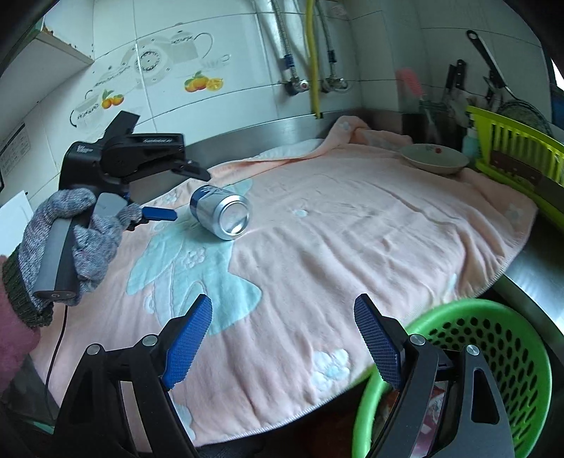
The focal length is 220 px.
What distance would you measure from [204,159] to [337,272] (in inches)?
17.55

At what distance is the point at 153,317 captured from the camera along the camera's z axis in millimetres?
208

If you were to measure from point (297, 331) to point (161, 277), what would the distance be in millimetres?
204

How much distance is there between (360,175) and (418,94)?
1.214 feet

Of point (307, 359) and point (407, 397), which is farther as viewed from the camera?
point (307, 359)

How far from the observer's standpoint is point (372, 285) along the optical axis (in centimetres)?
19.5

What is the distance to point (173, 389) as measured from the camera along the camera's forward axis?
13.8cm

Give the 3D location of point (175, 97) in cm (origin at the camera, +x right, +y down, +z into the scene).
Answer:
(-26.3, -35.3, 40.4)

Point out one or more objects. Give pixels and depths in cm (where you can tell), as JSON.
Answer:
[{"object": "yellow hose", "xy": [312, 53]}, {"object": "lime dish rack", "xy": [511, 148]}, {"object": "peach towel", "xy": [353, 229], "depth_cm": 27.1}, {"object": "shallow bowl", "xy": [435, 160], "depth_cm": 40.4}]

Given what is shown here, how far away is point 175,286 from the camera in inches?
9.73

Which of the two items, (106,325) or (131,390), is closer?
(131,390)

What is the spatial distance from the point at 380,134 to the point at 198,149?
509 mm

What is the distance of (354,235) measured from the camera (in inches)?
10.25

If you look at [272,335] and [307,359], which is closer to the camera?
[307,359]

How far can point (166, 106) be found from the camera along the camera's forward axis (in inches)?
16.00

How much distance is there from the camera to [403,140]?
490 mm

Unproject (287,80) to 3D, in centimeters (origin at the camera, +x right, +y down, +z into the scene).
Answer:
(1.7, -44.9, 48.8)

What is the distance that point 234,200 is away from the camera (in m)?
0.278
